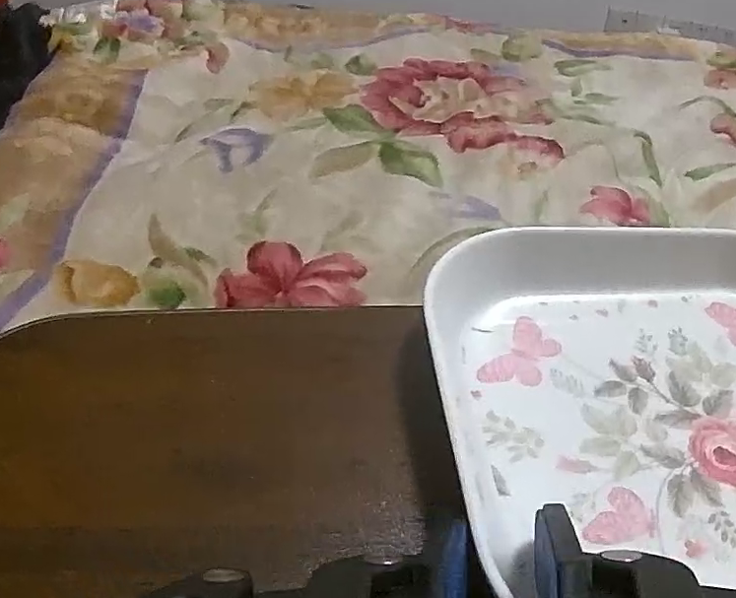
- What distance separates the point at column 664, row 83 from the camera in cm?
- 108.6 cm
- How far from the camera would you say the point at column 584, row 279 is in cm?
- 23.2 cm
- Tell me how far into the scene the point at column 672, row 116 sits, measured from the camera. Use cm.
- 100.1 cm
